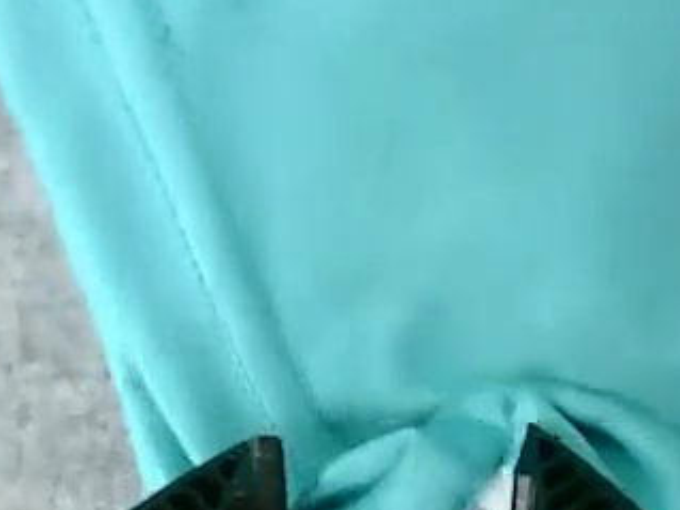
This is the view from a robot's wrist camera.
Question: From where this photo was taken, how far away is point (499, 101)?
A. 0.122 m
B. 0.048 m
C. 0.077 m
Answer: A.

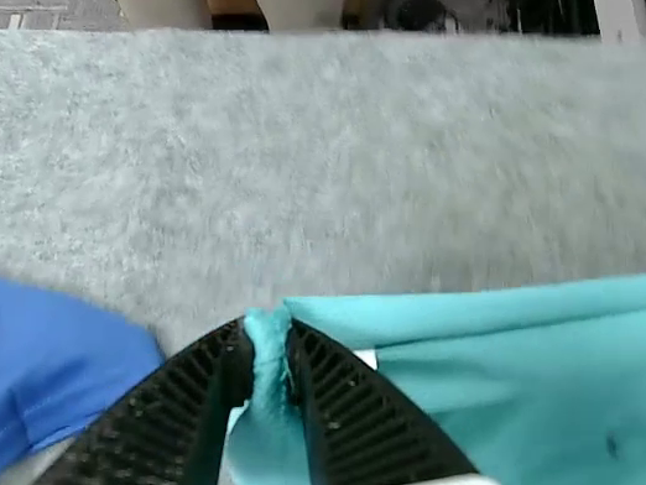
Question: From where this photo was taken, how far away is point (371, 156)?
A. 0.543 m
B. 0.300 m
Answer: B.

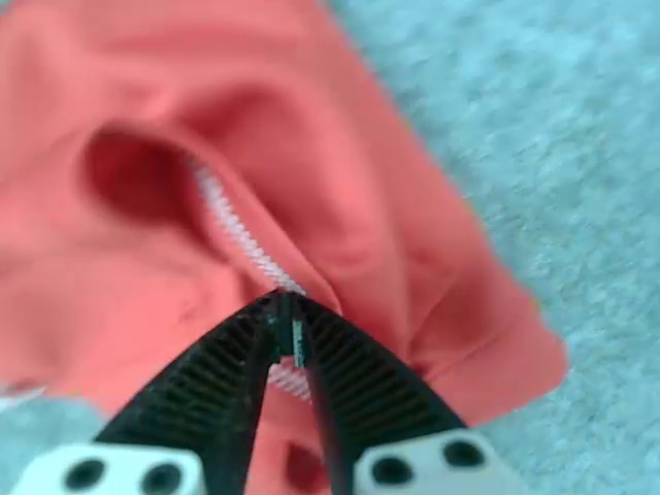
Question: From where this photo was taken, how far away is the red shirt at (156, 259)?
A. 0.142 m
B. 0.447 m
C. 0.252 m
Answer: A.

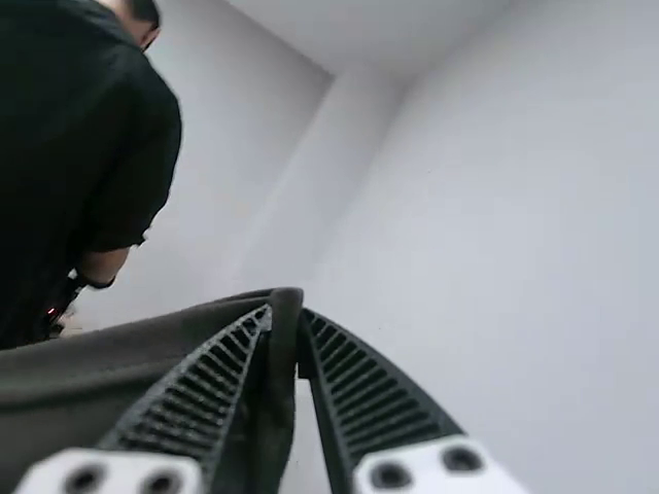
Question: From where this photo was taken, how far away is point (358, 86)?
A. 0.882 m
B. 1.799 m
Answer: B.

